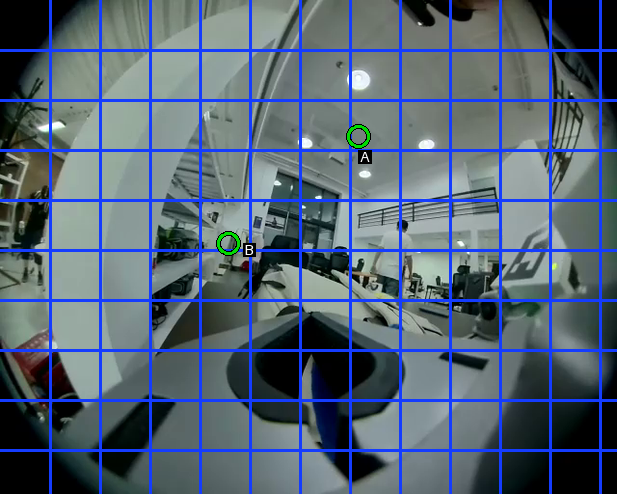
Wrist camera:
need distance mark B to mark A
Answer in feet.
About 20.5 feet apart.
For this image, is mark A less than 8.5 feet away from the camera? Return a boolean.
false
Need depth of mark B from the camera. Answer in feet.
Maybe 15.8 feet.
